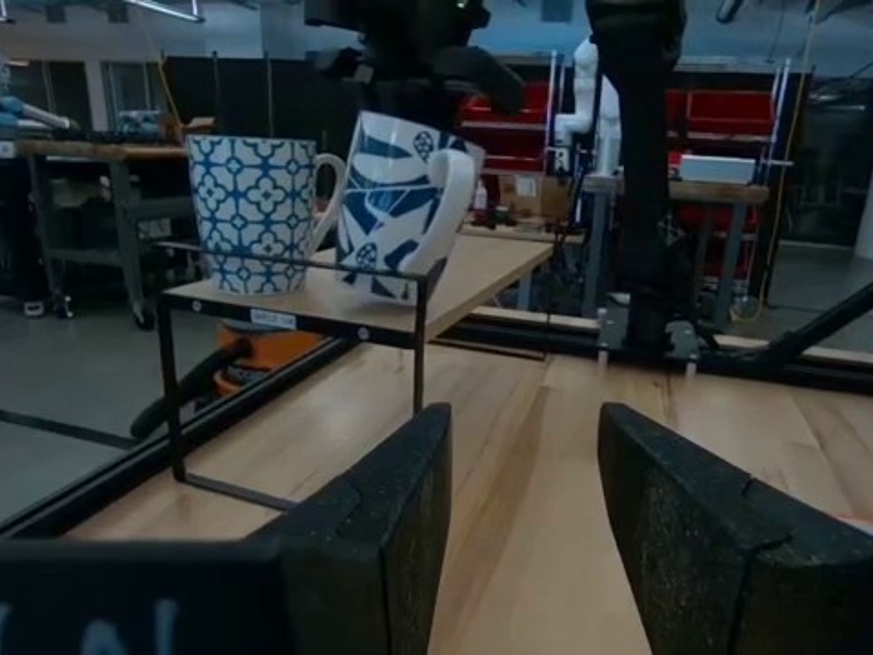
From the tips of the fingers, how far forward along the approach axis is the blue-and-white patterned mug seen at (253, 173) (metres)?
Answer: Approximately 0.297m.
Identify whether the blue-and-white patterned mug seen at (253, 173) is left or right of the gripper in the image.
Answer: For the blue-and-white patterned mug seen at (253, 173), it's left.
wrist cam: the blue-and-white patterned mug seen at (253, 173) above or below the jaws' center line, how far
Use metres.
Answer: I'd say 0.023m up.
